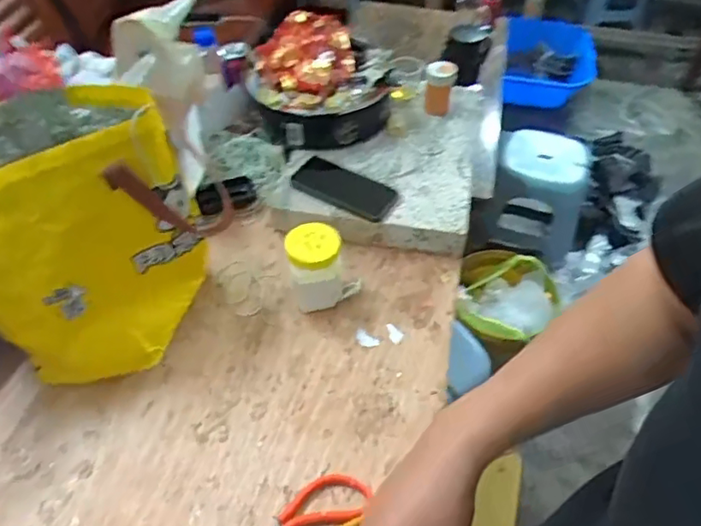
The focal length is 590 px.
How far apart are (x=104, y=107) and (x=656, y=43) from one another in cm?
247.3

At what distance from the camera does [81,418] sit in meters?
0.718

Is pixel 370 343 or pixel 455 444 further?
pixel 370 343

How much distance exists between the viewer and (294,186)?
921 mm

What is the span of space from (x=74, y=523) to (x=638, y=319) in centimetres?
59.6

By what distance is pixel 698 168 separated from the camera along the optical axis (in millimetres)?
2058

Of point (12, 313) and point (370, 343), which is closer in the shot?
point (12, 313)

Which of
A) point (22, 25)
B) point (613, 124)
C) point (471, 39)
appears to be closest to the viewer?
point (471, 39)

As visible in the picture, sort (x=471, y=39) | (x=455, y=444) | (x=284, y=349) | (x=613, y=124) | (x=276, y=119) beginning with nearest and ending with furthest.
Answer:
(x=455, y=444), (x=284, y=349), (x=276, y=119), (x=471, y=39), (x=613, y=124)

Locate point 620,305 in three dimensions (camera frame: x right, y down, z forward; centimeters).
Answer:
(20.1, 3.2, 43.0)

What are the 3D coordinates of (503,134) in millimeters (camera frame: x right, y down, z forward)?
(457, -381, 1731)

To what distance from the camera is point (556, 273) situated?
1.753 m

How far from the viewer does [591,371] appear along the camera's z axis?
1.363 feet

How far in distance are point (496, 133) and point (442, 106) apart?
26.71 inches

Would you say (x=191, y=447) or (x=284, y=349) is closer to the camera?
(x=191, y=447)

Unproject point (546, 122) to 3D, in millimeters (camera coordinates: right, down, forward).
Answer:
(677, -486, 2001)

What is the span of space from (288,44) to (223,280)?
1.463 ft

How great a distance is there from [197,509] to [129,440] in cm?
12.2

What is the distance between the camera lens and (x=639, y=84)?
2.433 metres

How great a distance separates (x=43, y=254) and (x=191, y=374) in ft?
0.746

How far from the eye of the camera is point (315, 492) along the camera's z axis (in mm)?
657

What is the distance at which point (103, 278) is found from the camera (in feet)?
2.314

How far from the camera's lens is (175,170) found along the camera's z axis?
700 millimetres
